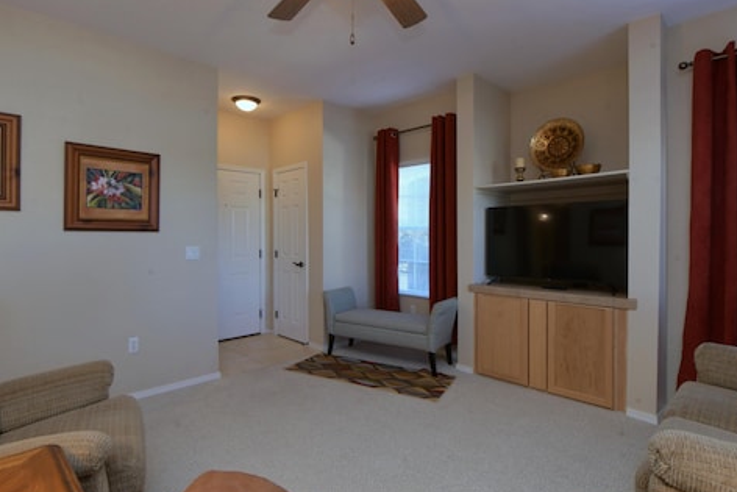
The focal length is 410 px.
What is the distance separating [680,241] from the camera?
2.91m

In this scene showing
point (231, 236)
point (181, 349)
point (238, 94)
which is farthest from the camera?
point (231, 236)

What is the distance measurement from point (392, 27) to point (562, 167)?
6.35 ft

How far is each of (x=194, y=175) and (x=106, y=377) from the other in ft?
6.11

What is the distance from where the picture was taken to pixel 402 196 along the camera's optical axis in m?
4.77

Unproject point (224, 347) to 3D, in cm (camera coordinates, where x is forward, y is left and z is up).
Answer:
(448, 161, -112)

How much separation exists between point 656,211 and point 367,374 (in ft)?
8.21

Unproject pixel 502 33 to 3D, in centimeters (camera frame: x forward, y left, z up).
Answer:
(296, -93, 150)

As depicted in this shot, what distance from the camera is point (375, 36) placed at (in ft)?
9.68

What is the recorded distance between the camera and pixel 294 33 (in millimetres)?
2892

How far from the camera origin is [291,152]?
4.78 metres

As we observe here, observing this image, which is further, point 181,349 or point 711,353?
point 181,349

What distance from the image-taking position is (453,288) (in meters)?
4.09

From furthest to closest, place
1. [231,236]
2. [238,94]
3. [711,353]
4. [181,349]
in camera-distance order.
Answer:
[231,236], [238,94], [181,349], [711,353]

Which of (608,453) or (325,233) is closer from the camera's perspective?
(608,453)

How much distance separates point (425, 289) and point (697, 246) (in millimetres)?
2410

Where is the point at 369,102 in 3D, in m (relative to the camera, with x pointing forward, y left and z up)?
(4.52, 0.00, 1.58)

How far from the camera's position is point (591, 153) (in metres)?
3.68

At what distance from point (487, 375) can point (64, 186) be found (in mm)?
3580

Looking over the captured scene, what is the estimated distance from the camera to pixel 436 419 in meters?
2.80

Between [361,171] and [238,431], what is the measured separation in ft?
10.4

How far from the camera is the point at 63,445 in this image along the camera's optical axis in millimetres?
1169
